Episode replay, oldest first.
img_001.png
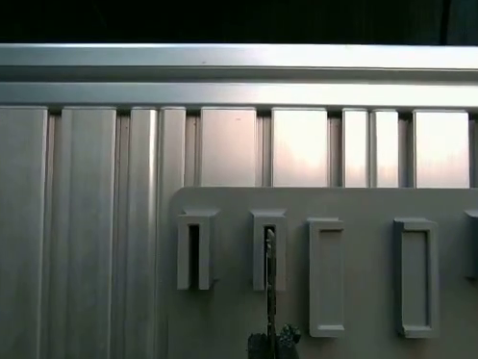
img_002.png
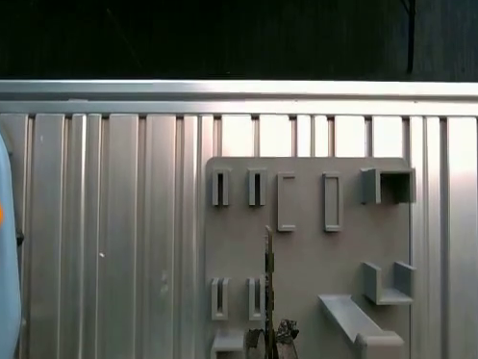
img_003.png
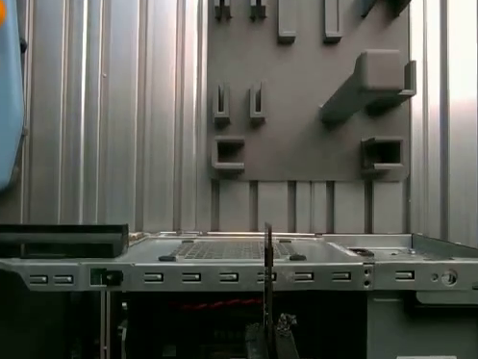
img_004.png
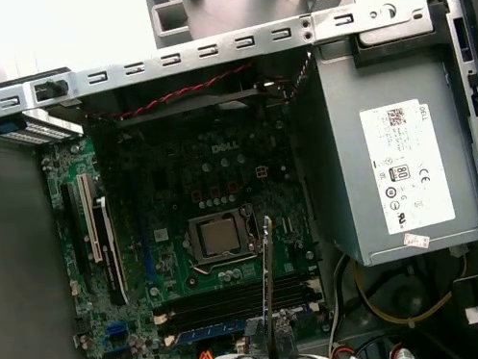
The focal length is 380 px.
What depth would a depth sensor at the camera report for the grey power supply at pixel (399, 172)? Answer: 23.2 centimetres
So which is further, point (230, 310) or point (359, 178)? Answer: point (230, 310)
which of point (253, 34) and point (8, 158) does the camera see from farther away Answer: point (8, 158)
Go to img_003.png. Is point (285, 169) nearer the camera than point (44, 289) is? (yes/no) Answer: no
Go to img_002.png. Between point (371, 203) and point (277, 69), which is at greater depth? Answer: point (277, 69)
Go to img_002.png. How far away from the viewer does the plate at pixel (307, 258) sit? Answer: 38.5 centimetres
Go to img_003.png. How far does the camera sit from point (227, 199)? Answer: 39.3 centimetres
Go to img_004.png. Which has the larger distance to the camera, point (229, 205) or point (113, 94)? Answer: point (229, 205)
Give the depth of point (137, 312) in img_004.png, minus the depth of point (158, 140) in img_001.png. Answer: 15.9 centimetres
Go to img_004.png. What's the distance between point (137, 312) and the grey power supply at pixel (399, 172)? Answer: 27.8 centimetres
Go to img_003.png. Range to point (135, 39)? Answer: 40.2 centimetres
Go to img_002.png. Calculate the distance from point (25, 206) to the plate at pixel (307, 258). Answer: 29.7 centimetres
